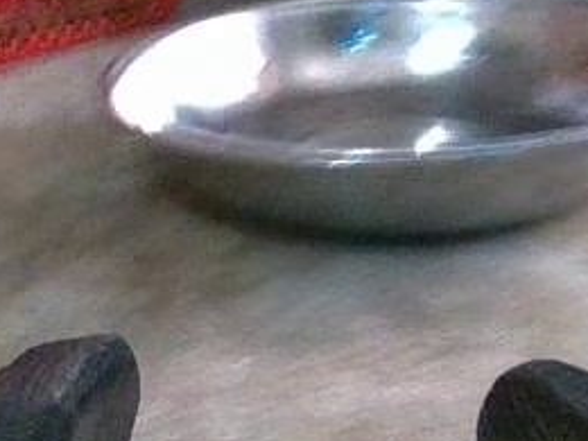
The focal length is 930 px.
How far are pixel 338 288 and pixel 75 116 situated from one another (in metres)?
0.16

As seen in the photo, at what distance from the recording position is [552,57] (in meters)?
0.28

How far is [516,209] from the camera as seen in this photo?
213 mm

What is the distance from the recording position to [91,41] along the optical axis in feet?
1.42

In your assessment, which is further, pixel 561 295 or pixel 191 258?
pixel 191 258

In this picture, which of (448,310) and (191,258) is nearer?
(448,310)

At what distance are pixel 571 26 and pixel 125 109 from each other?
134 mm

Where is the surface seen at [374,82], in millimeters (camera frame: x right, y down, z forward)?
(25, -44, 302)

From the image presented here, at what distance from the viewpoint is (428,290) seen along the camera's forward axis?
0.20 meters

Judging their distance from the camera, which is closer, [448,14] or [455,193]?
[455,193]

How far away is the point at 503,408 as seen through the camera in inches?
4.21

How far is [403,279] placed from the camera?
0.667 ft

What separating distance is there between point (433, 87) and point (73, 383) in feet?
0.75

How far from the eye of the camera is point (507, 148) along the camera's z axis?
19.0cm

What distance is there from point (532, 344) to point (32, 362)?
0.11 meters

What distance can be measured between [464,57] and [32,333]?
6.55 inches

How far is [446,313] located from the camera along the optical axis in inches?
7.44

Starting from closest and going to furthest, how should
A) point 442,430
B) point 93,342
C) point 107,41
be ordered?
point 93,342 < point 442,430 < point 107,41

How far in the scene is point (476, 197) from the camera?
0.666 feet

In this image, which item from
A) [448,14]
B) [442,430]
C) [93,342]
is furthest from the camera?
[448,14]

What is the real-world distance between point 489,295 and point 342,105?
119 mm

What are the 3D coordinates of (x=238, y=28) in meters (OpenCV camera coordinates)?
(-0.018, -0.060, 0.297)

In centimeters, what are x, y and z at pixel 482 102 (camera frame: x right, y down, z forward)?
(5.8, -3.6, 29.1)
